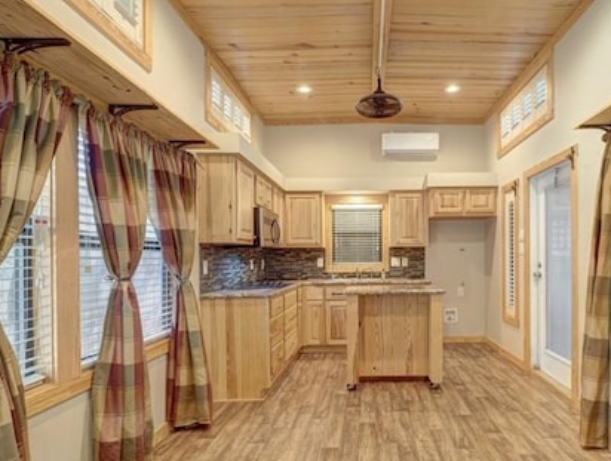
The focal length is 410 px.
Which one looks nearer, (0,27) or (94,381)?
(0,27)

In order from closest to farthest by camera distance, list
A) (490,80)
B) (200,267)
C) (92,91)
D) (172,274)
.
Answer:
1. (92,91)
2. (172,274)
3. (200,267)
4. (490,80)

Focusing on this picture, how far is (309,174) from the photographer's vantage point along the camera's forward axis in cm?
646

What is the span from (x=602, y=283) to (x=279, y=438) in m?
2.51

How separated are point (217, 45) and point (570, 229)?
12.1 ft

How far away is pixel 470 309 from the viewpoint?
5.86m

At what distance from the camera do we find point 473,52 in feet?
13.3

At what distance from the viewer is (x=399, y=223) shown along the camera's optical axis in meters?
5.97

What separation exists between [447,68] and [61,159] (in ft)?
12.2

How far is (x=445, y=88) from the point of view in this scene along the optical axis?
4916 millimetres

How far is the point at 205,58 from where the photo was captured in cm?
415

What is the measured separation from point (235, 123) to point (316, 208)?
1.72m

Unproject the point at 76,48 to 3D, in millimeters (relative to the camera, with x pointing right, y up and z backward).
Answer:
(-911, 735, -1917)

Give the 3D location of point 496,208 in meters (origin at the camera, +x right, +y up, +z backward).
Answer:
(2.65, 0.31, -5.38)

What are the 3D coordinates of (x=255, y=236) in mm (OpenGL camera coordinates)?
(-501, -80, -4604)

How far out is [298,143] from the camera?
6.50 metres

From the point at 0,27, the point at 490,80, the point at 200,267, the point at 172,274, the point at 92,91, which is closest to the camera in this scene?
the point at 0,27

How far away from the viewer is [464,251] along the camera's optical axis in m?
5.97

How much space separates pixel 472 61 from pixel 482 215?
212cm

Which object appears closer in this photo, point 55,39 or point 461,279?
point 55,39

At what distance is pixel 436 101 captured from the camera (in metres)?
5.35

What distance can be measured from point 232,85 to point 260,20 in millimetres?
1326

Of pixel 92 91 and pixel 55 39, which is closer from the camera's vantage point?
pixel 55 39
